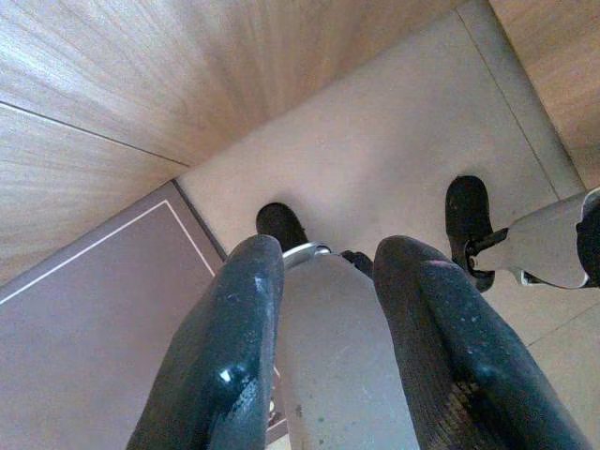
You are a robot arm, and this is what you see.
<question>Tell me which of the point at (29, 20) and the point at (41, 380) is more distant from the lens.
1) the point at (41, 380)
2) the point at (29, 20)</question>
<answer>1) the point at (41, 380)</answer>
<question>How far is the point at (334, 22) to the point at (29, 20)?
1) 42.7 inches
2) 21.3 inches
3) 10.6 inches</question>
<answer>3) 10.6 inches</answer>
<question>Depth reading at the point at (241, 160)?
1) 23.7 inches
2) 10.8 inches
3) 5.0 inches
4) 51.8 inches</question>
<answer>1) 23.7 inches</answer>
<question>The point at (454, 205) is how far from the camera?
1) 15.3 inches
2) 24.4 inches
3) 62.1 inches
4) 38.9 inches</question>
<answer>2) 24.4 inches</answer>
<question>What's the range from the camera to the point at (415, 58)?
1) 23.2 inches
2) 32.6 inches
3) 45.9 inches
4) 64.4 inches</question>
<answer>1) 23.2 inches</answer>
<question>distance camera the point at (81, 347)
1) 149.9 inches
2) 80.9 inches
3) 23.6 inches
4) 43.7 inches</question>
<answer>3) 23.6 inches</answer>
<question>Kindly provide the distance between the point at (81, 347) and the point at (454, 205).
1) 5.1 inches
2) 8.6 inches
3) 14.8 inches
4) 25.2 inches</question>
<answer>4) 25.2 inches</answer>
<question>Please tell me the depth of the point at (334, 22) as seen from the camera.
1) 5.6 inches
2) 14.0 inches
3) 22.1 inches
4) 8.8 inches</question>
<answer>2) 14.0 inches</answer>
